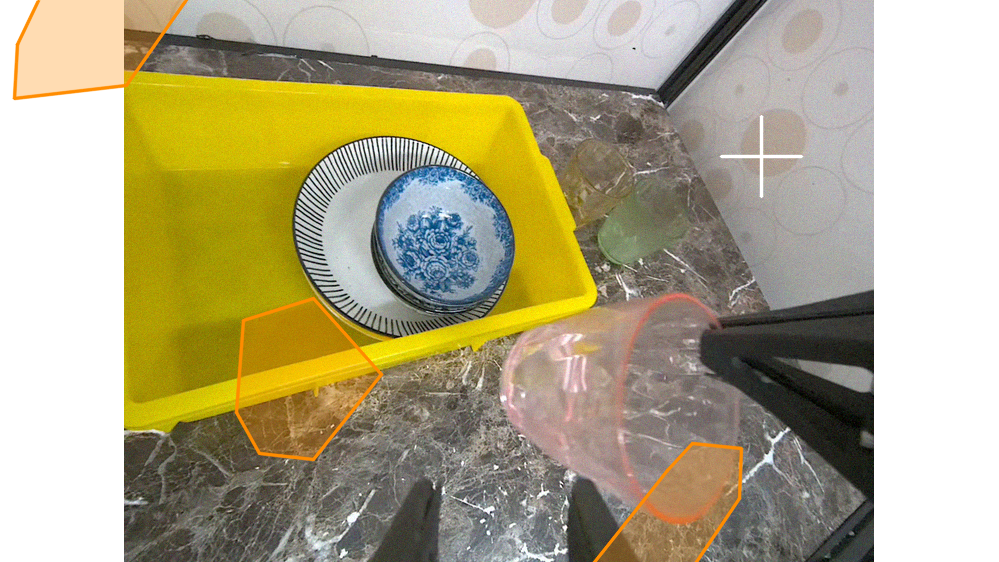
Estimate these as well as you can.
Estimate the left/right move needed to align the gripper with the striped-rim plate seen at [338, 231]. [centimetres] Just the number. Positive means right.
-14.7
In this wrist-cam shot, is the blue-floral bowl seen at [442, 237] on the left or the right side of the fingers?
left
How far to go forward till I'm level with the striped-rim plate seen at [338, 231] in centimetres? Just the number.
29.0
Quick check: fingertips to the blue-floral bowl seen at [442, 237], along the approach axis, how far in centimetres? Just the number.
28.5
